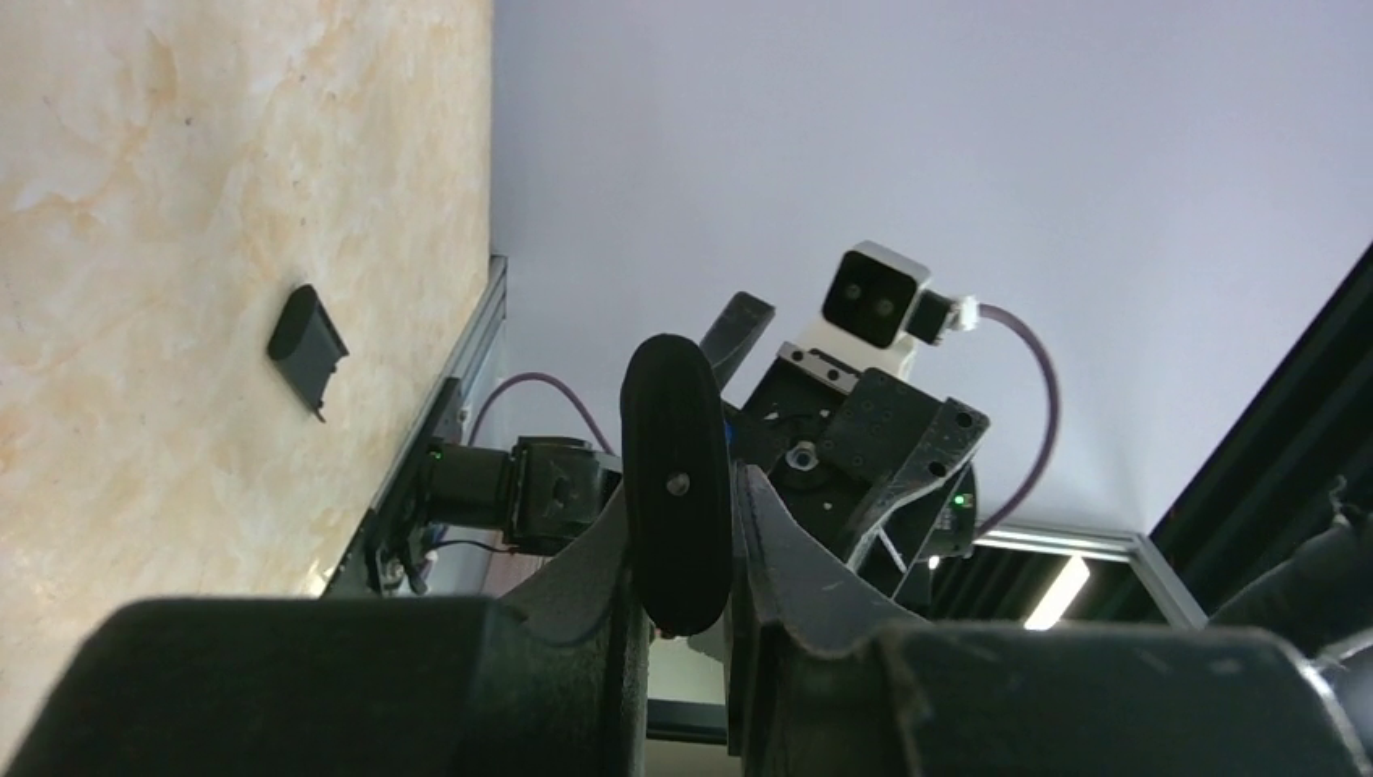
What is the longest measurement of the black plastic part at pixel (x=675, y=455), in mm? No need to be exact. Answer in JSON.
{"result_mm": 42}
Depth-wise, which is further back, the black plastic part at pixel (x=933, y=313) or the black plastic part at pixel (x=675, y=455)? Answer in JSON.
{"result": "black plastic part at pixel (x=933, y=313)"}
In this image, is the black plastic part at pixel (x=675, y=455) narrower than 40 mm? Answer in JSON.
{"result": true}
